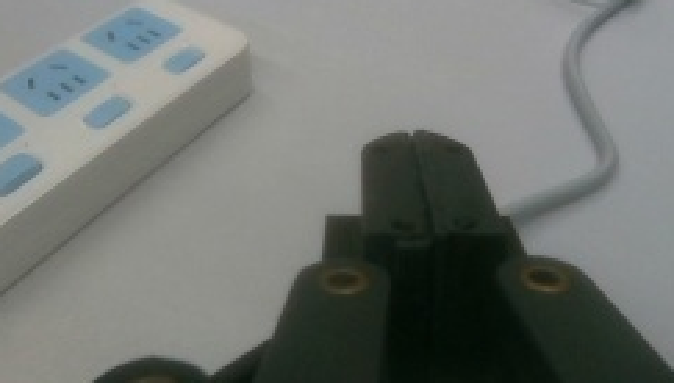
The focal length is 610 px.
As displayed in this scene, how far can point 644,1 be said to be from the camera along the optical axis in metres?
0.35

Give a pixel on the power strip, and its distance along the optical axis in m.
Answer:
(31, 148), 0.228 m

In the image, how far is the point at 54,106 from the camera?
0.24 m

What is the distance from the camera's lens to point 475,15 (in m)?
0.34

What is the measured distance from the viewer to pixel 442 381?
83 millimetres

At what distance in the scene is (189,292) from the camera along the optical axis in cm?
22.3

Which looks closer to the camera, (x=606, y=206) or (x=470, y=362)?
(x=470, y=362)

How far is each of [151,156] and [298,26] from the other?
124mm

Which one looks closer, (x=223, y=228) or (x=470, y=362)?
(x=470, y=362)

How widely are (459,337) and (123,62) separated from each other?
223 mm

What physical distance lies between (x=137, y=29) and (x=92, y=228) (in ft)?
0.32

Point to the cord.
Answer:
[575,84]

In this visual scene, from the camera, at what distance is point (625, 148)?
27.1 cm

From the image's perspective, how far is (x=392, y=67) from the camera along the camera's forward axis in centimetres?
30.8

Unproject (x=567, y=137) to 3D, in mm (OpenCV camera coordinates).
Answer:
(107, -25, 276)

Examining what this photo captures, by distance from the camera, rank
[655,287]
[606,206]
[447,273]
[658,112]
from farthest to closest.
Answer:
[658,112], [606,206], [655,287], [447,273]

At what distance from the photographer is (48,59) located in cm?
26.2

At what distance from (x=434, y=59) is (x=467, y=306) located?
248mm

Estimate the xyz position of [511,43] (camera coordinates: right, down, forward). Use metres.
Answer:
(0.096, -0.082, 0.323)
